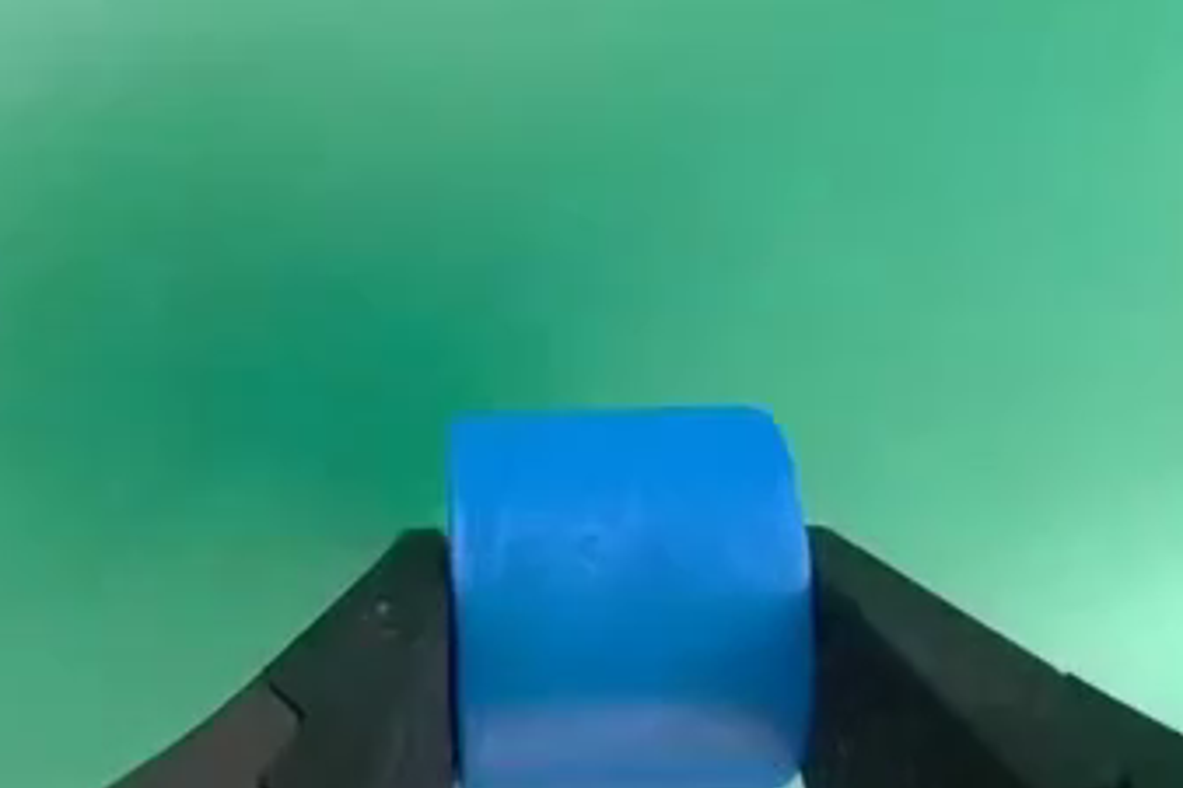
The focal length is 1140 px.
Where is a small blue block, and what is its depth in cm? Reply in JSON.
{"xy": [628, 558], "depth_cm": 8.7}
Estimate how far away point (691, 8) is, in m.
0.140
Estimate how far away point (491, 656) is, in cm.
8.6
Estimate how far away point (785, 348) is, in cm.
15.7
